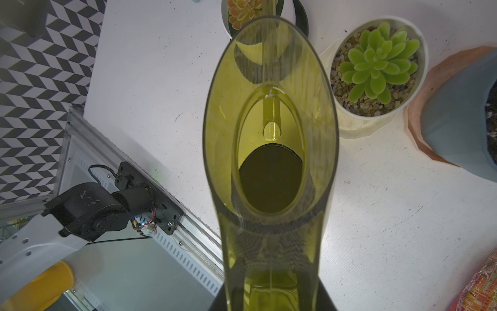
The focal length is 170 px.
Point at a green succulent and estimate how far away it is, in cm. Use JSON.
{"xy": [378, 65], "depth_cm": 16.1}
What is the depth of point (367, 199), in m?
0.28
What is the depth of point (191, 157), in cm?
35.7
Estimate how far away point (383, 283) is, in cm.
28.9
